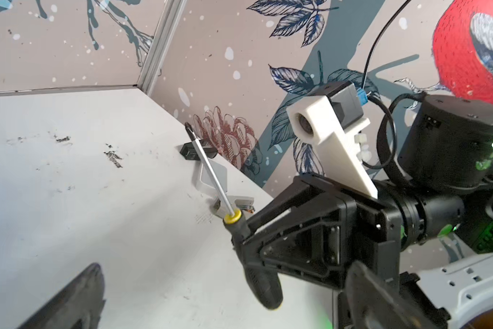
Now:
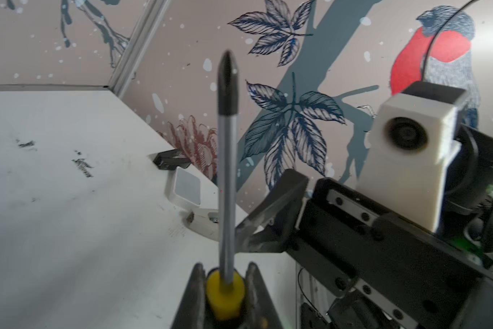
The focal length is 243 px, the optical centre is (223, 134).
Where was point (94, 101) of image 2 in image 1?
[123, 99]
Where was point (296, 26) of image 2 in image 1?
[319, 1]
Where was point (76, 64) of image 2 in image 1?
[105, 65]
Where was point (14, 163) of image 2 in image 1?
[52, 156]
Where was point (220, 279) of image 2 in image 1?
on the gripper
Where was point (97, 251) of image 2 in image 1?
[127, 235]
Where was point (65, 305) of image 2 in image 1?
hidden
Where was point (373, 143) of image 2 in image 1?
moved
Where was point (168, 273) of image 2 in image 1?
[195, 257]
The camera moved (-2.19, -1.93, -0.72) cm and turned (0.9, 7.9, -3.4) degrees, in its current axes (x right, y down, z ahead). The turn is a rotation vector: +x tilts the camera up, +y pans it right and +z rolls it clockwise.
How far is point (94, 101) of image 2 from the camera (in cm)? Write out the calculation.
Same point in image 1: (123, 99)
Lens distortion: small
With the camera's turn undone = (123, 99) rotated by (-0.9, -7.9, 3.4) degrees = (84, 93)
Disparity in x = 84 - 94 = -10 px
Pixels from centre = 84 - 223 = -139 px
Depth = (focal length · move right - pixels from centre · move ahead) / disparity = (243 · (-2.19) - (-139) · (-0.72)) / (-10) = (-532.17 - 100.08) / (-10) = -632.25 / (-10) = 63.2 cm
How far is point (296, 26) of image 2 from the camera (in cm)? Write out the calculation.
Same point in image 1: (319, 1)
Lens distortion: small, but non-square pixels can throw off triangulation
Depth by eye ≈ 62.6 cm
